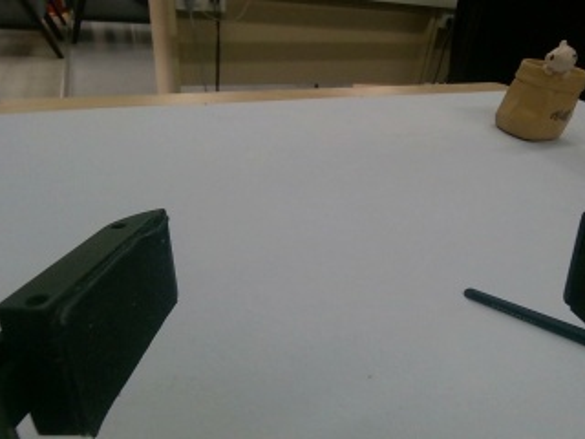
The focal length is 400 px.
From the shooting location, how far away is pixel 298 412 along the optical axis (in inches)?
6.15

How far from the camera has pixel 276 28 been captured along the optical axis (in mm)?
1556

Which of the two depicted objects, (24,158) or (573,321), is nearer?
(573,321)

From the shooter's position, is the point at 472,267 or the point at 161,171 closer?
the point at 472,267

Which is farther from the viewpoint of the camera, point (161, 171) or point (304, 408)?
point (161, 171)

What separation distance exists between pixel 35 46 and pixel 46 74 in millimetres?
684

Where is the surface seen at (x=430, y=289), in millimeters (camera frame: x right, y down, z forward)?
(78, 40, 218)

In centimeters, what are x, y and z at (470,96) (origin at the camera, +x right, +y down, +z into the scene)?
(25.9, -17.9, 55.2)

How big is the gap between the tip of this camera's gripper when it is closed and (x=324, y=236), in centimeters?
14.1

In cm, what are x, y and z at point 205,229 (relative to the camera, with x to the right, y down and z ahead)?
(-5.3, 0.6, 24.8)

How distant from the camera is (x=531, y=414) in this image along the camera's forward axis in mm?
159

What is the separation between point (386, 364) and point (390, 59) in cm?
188.5

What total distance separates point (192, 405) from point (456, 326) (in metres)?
0.130

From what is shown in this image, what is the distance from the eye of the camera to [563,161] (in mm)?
389

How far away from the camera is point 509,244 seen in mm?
260

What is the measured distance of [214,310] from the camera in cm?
19.7

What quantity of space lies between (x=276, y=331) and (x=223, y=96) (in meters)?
0.389

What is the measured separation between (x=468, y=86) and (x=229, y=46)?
109.9 centimetres

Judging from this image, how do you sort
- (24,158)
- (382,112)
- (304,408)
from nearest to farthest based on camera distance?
(304,408) → (24,158) → (382,112)

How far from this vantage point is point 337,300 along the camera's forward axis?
20.7 centimetres

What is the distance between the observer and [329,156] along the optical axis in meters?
0.350

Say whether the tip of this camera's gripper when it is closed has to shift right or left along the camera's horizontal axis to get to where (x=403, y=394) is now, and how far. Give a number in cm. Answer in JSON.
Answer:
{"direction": "right", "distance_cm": 2.6}

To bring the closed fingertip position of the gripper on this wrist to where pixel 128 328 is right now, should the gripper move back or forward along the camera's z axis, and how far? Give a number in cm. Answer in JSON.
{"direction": "back", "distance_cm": 3.6}

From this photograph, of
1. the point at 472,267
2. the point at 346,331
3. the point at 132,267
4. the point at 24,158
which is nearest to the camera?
the point at 132,267

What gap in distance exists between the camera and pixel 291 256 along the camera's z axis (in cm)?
23.3

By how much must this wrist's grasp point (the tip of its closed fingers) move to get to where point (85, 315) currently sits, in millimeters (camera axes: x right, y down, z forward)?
(-52, 8, -48)

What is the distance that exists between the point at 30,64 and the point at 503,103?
297.9cm
